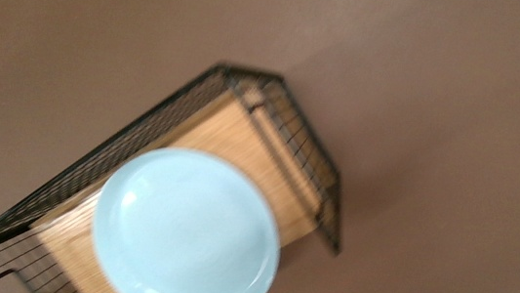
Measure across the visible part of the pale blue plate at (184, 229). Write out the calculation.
True size ≈ 18.3 cm
Edge pixels: (103, 188), (269, 286)
Apparent size = sqrt((269 - 103)^2 + (286 - 188)^2) = 193 px
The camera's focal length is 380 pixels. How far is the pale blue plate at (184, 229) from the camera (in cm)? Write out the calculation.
Depth = focal length * true size / apparent size = 380 * 18.3 / 193 = 36.0 cm
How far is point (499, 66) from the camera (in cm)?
45.7
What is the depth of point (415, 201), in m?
0.509
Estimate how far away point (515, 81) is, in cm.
45.9
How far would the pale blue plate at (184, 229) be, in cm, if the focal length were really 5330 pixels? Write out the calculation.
Depth = focal length * true size / apparent size = 5330 * 18.3 / 193 = 505.4 cm
